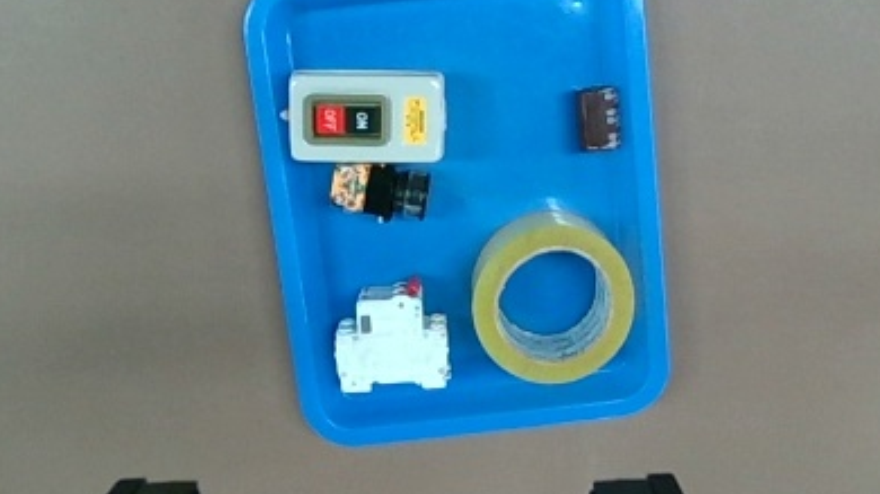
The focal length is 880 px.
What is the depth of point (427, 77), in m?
0.564
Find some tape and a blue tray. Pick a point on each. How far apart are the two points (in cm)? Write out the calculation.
Tape: pixel (567, 355), depth ≈ 60.8 cm
Blue tray: pixel (522, 25), depth ≈ 60.3 cm
Difference across the image ≈ 23.0 cm
Depth difference = 60.8 - 60.3 = 0.5 cm
Straight-line distance = sqrt(difference across the image^2 + depth difference^2) = sqrt(23.0^2 + 0.5^2) = 23.0 cm
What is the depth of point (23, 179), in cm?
62.0
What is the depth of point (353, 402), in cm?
63.7
